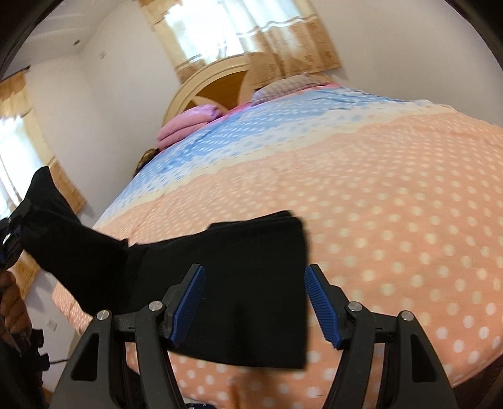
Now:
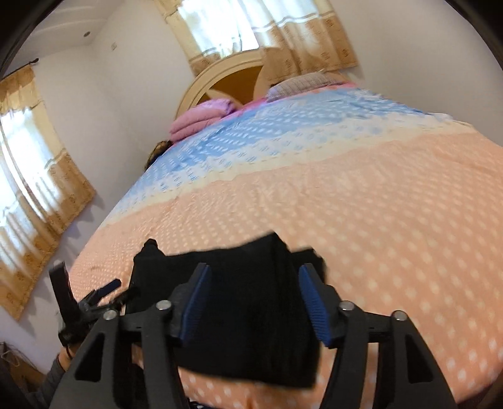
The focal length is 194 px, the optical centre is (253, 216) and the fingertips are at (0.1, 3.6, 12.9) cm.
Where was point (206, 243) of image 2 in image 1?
[188, 227]
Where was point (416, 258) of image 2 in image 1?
[402, 220]
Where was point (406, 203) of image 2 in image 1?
[387, 168]
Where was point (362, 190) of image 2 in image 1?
[343, 163]
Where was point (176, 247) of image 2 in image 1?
[159, 235]
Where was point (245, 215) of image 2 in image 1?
[227, 199]
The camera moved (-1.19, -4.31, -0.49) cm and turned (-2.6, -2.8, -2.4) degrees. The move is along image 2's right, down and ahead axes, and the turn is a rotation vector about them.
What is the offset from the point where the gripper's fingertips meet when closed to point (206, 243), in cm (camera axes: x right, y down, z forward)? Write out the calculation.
Match in image 1: (188, 227)
Lens distortion: small
Corrected for the turn = (188, 227) rotated by (2.6, 2.8, 2.4) degrees = (198, 216)
Parallax in y = 216 - 243 = -27 px
Pixels from centre = 216 - 216 = 0 px
Depth = (focal length · move down - pixels from centre · move ahead) / parallax = (194 · (-4.31) - 0 · (-0.49)) / (-27) = (-836.14 - 0) / (-27) = -836.14 / (-27) = 31.0 cm
Right of the camera ≈ -7.7 cm
Down from the camera ≈ 4.4 cm
From the fingertips = (right, down, depth) - fingertips = (-7.7, 4.4, 31.0) - (0.1, 3.6, 12.9) = (-7.8, 0.8, 18.1) cm
Would closing now pinch that exact spot? no
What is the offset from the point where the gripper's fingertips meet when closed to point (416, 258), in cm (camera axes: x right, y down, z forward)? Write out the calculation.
Match in image 1: (402, 220)
Lens distortion: too large to triangulate
Estimated depth ≈ 13.2 cm
Right of the camera ≈ 15.5 cm
Down from the camera ≈ 4.0 cm
From the fingertips = (right, down, depth) - fingertips = (15.5, 4.0, 13.2) - (0.1, 3.6, 12.9) = (15.4, 0.4, 0.3) cm
Would closing now pinch that exact spot? no
